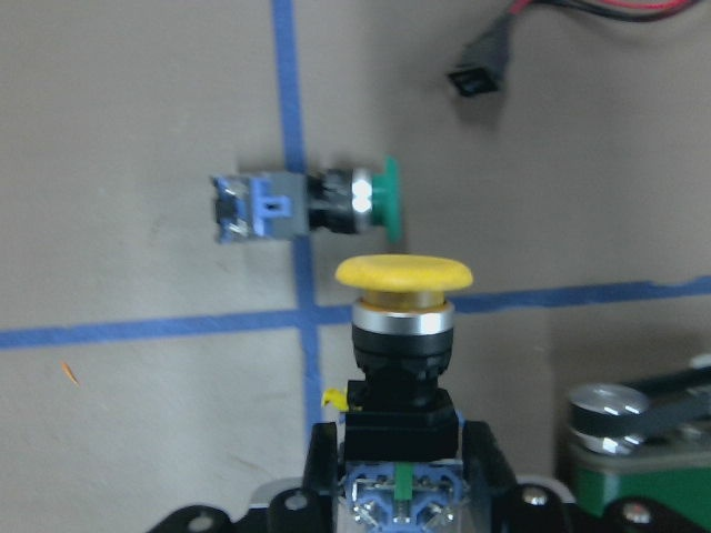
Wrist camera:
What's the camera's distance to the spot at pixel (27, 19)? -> approximately 23.7 centimetres
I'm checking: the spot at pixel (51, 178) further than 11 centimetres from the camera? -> yes
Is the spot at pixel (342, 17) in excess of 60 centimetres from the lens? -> no
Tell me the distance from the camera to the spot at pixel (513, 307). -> approximately 26.1 centimetres
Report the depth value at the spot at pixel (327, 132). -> approximately 24.8 centimetres
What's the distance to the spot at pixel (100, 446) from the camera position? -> approximately 26.4 centimetres
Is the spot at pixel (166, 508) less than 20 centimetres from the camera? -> no
